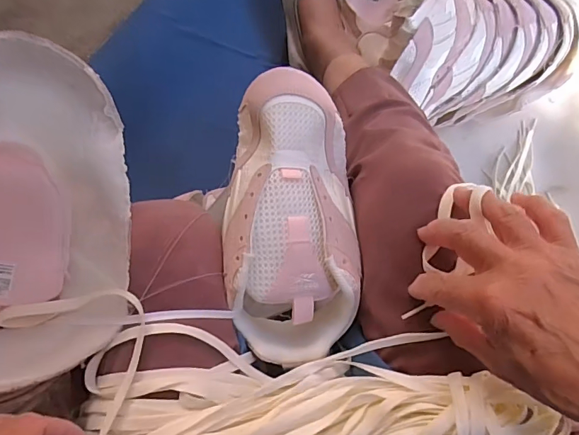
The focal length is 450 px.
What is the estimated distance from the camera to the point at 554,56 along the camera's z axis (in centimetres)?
61.0

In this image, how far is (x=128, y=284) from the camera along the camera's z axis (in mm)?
300

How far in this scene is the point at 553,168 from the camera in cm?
70.7

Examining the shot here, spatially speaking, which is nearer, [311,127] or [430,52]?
[311,127]

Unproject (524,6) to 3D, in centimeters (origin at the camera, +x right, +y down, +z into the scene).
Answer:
(30.7, -27.6, 58.6)

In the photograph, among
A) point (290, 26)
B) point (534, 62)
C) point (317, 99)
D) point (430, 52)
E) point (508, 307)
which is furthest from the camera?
point (290, 26)

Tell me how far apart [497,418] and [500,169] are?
50.9 cm

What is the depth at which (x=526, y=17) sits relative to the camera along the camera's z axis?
0.582 m

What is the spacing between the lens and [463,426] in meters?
0.275

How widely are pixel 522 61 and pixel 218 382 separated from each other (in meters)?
0.559

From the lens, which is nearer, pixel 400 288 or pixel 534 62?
pixel 400 288

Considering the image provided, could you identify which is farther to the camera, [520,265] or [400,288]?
[400,288]

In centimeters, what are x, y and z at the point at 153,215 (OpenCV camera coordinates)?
(-9.9, -0.1, 32.7)

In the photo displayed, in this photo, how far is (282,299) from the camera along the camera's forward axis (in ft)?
1.070

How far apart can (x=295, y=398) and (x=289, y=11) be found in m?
0.548

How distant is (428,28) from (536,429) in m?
0.445

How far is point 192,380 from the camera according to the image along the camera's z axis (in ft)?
0.960

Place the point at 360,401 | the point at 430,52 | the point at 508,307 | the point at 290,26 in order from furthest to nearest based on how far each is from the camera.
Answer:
1. the point at 290,26
2. the point at 430,52
3. the point at 360,401
4. the point at 508,307

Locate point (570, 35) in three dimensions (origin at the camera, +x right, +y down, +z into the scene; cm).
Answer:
(38.0, -24.6, 60.8)

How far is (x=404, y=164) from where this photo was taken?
1.138 feet

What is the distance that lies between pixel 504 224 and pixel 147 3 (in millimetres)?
643

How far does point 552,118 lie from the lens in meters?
0.728

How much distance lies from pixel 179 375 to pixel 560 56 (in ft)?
2.094
